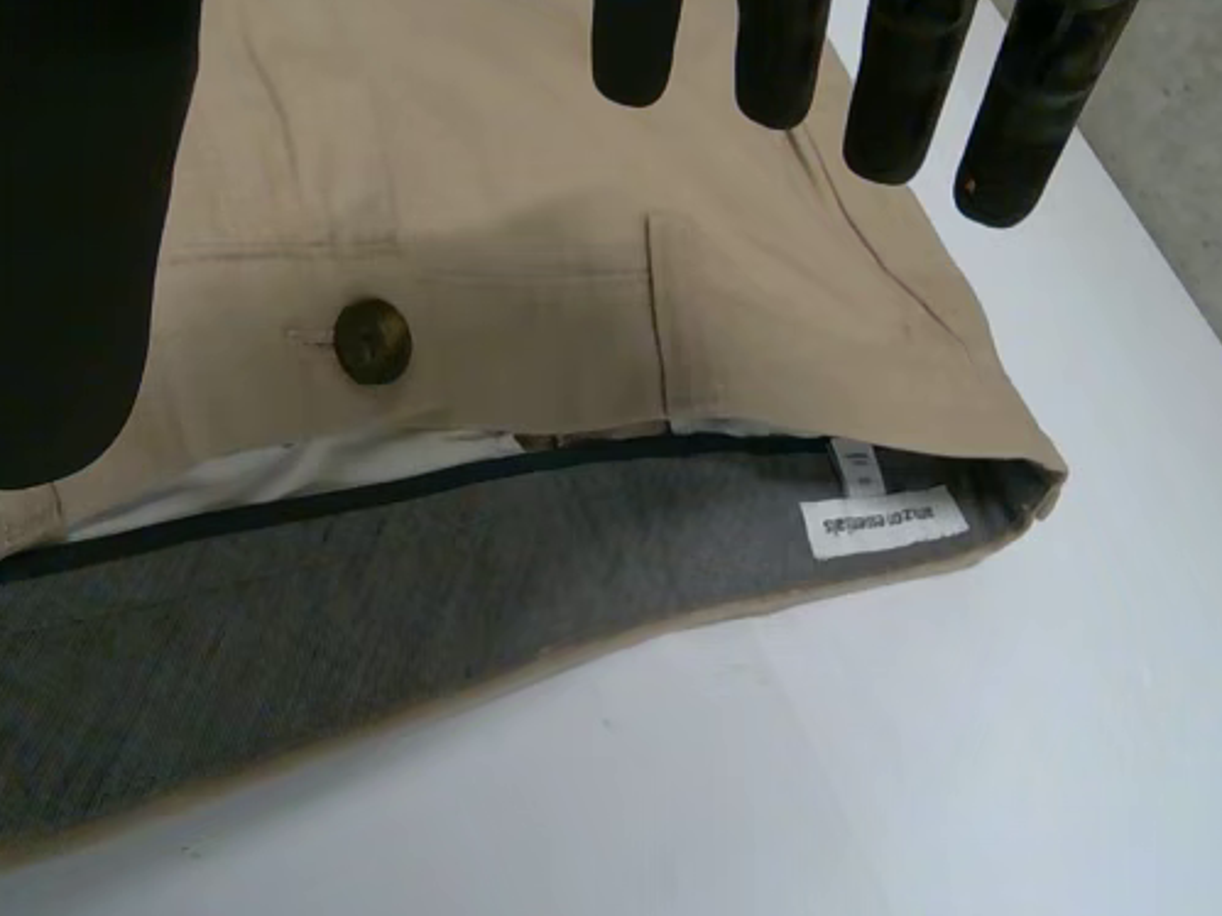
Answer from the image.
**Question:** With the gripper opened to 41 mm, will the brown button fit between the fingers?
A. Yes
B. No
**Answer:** A. Yes

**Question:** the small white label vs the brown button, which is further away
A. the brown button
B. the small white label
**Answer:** B. the small white label

